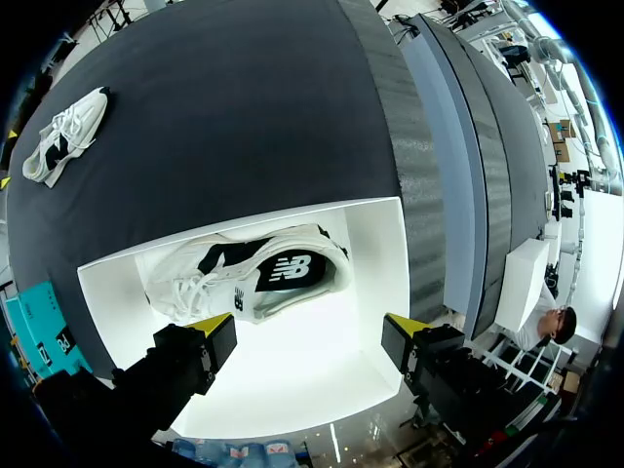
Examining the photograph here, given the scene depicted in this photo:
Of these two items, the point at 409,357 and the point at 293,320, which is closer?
the point at 409,357

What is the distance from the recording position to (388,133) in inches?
12.97

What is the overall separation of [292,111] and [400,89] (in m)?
0.257

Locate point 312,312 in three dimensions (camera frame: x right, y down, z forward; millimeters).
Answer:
(4, 124, 333)

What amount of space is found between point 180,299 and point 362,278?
0.261 m

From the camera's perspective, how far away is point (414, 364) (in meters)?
0.065

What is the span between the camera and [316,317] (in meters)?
0.335

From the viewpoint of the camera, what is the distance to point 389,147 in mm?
333

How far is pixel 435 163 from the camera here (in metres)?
0.367

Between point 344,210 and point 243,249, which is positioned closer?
point 243,249

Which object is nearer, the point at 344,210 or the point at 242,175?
the point at 242,175

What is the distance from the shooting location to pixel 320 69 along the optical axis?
0.284 meters

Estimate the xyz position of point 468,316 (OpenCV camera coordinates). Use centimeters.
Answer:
(58.6, 28.8, 55.7)

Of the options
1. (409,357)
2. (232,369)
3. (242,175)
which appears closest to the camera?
(409,357)

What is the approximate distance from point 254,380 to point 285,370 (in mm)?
64

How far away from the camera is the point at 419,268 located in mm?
383

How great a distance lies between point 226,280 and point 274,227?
0.127 metres

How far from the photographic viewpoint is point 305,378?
1.059 feet

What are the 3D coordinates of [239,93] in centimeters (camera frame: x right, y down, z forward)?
(-11.7, -23.9, 26.1)

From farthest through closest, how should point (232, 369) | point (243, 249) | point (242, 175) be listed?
1. point (232, 369)
2. point (242, 175)
3. point (243, 249)

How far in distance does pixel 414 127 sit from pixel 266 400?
1.974 ft

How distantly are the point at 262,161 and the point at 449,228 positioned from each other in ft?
2.163

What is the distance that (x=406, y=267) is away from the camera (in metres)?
0.200
